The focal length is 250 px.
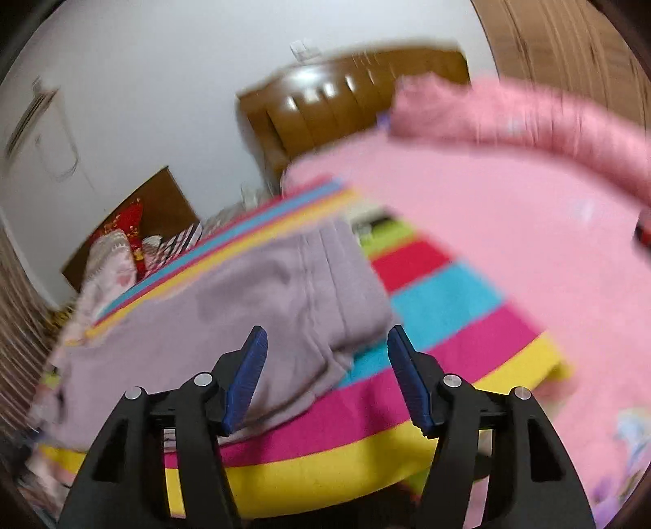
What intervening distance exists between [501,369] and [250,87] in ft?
5.842

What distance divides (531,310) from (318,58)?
5.955ft

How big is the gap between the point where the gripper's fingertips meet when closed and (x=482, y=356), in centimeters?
12.0

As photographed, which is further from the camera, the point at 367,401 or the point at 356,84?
the point at 356,84

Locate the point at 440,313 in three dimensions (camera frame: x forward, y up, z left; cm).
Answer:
(20.1, -3.7, -9.8)

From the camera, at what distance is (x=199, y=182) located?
1475 mm

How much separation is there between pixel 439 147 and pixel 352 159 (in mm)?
393

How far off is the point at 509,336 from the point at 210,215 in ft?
5.904

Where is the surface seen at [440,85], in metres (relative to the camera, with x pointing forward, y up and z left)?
(0.835, 0.841, -0.517)

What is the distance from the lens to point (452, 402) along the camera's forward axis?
0.066m

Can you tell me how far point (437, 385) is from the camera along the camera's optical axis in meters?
0.076

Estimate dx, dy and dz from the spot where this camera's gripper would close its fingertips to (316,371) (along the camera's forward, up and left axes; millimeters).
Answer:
(41, -35, 8)

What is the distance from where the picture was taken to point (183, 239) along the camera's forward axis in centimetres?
140.3

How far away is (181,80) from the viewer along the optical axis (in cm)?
107.9

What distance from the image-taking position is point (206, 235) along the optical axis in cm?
135.1

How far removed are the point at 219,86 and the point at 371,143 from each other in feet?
3.454

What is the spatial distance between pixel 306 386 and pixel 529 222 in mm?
385

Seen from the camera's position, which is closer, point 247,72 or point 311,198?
point 311,198

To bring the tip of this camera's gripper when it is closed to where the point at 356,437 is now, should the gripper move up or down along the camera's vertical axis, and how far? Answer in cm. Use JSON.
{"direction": "down", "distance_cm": 7.2}

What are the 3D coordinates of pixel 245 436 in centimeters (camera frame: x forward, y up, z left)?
(15.8, -12.8, 6.2)

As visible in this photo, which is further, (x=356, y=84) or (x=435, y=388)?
(x=356, y=84)

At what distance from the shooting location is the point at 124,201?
1.316 metres

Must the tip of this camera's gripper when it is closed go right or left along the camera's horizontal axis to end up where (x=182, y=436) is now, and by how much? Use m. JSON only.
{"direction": "left", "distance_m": 0.041}

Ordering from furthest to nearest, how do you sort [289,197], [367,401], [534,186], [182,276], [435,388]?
[289,197]
[182,276]
[534,186]
[367,401]
[435,388]

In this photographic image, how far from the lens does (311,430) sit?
0.153 m

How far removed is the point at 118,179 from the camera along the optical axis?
1249 mm

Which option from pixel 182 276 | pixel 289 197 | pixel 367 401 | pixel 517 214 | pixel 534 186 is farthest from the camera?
pixel 289 197
